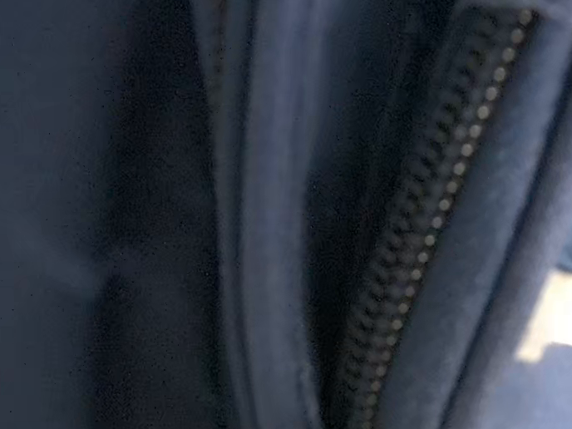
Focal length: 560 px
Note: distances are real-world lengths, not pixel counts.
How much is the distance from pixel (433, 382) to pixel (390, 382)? approximately 0.2 in
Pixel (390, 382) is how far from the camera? approximately 2.8 in
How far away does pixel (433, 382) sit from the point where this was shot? approximately 2.7 in
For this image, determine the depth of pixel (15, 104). approximately 3.3 in
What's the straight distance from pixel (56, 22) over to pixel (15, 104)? approximately 0.4 in
